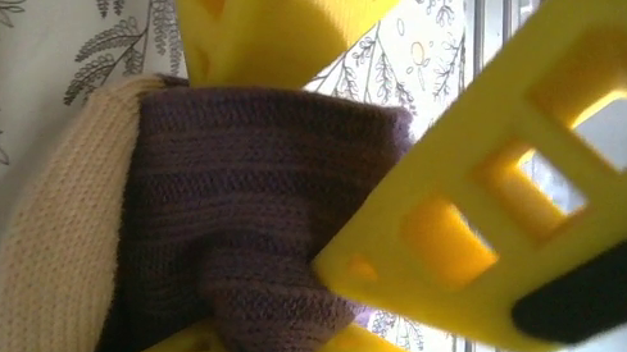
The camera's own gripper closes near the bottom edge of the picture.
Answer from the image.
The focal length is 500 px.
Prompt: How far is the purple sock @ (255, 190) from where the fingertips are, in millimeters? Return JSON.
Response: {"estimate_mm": 36}

